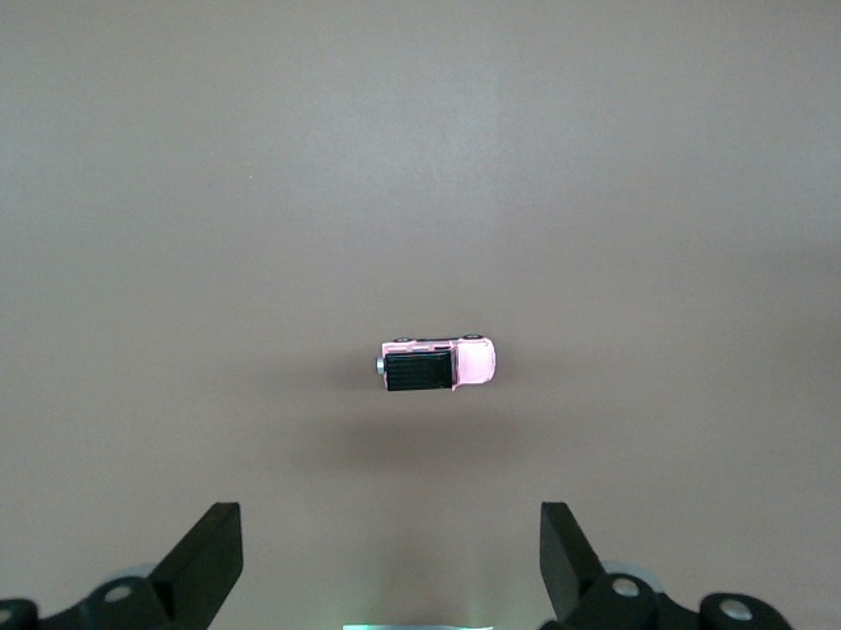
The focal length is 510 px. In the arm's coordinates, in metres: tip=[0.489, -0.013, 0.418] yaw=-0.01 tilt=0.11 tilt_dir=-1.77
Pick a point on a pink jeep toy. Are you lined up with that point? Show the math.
Pink jeep toy: pixel (413, 364)
Spot straight below the gripper: (423, 302)
Offset right in the picture ≈ -0.010 m
Offset up in the picture ≈ -0.057 m
Picture right, in the arm's axes = (cos(yaw), sin(yaw)) = (cos(-0.01), sin(-0.01)) = (1.000, -0.010)
Picture up, in the arm's axes = (-sin(yaw), cos(yaw)) = (0.010, 1.000)
Move = offset right * picture right + offset up * picture up = -0.010 * (1.000, -0.010) + (-0.057) * (0.010, 1.000) = (-0.011, -0.057) m
Target = tip + move = (0.489, -0.013) + (-0.011, -0.057) = (0.478, -0.070) m
Length of the move = sqrt((-0.011)^2 + (-0.057)^2) = 0.058 m
Lined up (within 0.02 m)? 0.058 >= 0.02, so no
